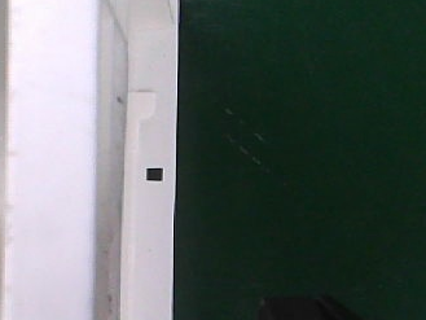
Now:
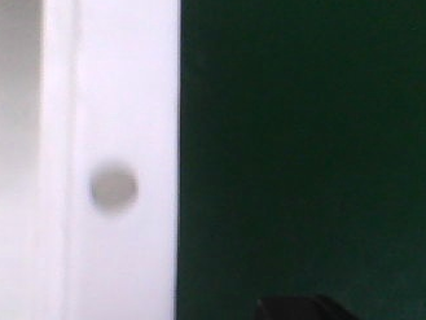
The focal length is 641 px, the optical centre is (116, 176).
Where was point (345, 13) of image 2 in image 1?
[414, 92]
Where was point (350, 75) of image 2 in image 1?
[421, 155]
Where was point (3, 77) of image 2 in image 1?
hidden
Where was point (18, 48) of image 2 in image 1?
hidden
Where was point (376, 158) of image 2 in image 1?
out of view
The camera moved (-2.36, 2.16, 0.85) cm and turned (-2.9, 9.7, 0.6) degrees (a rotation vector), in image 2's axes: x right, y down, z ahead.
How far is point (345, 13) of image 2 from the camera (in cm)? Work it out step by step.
In image 1: (414, 92)
Lens distortion: small
With the camera's turn undone = (414, 92) rotated by (2.9, -9.7, -0.6) degrees = (291, 62)
Disparity in x = 291 - 345 = -54 px
Pixels from centre = 291 - 116 = 175 px
Depth = (focal length · move right - pixels from centre · move ahead) / disparity = (641 · (-2.36) - 175 · 0.85) / (-54) = (-1512.76 - 148.75) / (-54) = -1661.51 / (-54) = 30.8 cm
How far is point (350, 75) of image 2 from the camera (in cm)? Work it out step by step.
In image 1: (421, 155)
Lens distortion: small
With the camera's turn undone = (421, 155) rotated by (2.9, -9.7, -0.6) degrees = (297, 122)
Disparity in x = 297 - 350 = -53 px
Pixels from centre = 297 - 116 = 181 px
Depth = (focal length · move right - pixels from centre · move ahead) / disparity = (641 · (-2.36) - 181 · 0.85) / (-53) = (-1512.76 - 153.85) / (-53) = -1666.61 / (-53) = 31.4 cm
